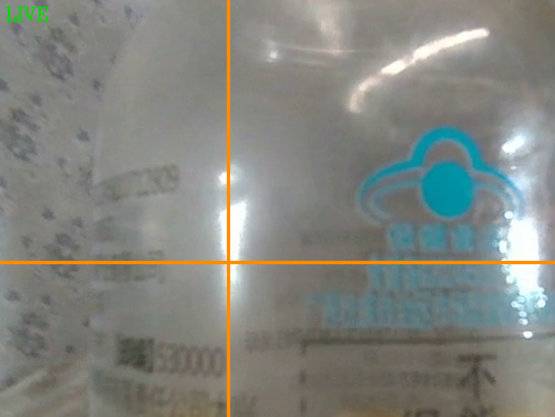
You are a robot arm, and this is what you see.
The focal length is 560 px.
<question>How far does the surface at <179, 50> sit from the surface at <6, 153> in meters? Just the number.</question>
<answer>0.561</answer>
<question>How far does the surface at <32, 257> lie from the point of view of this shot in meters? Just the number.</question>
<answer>0.593</answer>
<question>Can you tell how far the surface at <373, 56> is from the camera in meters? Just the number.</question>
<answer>0.057</answer>
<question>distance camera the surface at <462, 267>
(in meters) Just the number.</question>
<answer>0.050</answer>
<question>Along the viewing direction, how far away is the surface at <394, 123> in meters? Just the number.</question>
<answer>0.054</answer>
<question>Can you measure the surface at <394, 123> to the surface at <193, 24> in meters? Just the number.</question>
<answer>0.025</answer>
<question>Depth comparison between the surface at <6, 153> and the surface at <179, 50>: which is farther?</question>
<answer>surface at <6, 153></answer>
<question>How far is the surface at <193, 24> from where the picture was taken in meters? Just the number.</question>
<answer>0.063</answer>
